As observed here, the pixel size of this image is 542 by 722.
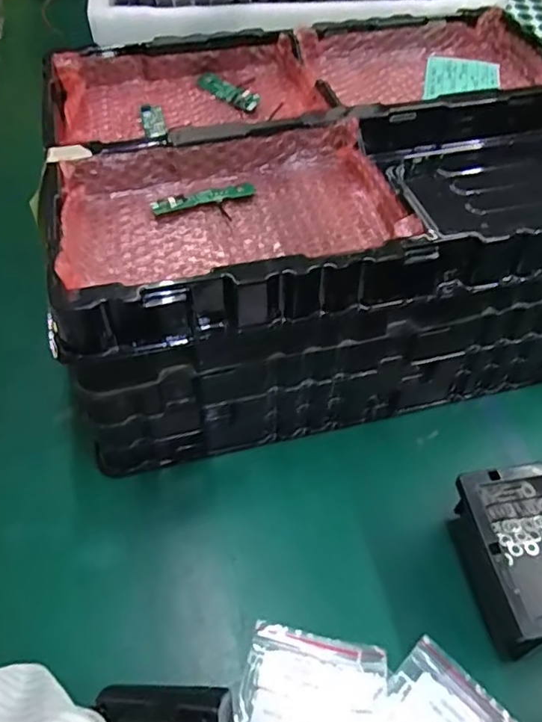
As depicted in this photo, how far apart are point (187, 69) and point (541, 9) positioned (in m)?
0.48

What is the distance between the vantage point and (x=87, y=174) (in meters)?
0.43

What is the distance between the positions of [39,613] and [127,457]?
0.12 metres

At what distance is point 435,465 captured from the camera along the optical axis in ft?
1.58

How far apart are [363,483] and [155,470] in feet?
0.54

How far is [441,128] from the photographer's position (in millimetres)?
489

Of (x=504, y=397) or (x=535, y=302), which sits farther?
(x=504, y=397)

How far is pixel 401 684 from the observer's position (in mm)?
376

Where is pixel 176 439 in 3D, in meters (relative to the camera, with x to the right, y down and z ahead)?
(-0.071, 0.058, 0.448)

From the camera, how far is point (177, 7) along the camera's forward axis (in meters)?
0.62

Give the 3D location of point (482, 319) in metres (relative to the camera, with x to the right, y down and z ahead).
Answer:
(0.154, -0.030, 0.429)

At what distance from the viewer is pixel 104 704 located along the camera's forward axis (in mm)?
329

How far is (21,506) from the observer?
0.46 metres

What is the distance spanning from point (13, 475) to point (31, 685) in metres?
0.19

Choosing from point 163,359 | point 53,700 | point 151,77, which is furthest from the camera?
point 151,77

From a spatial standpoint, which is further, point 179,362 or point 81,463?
point 81,463

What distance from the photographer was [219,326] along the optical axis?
0.36 metres

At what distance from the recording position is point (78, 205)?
0.43 m

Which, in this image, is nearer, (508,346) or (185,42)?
(508,346)

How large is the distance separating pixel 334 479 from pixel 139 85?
16.09 inches

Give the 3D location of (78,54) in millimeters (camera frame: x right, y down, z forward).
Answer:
(-177, -281, 532)

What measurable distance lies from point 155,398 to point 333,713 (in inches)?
8.75

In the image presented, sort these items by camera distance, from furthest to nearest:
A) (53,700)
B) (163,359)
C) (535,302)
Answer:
(535,302), (163,359), (53,700)
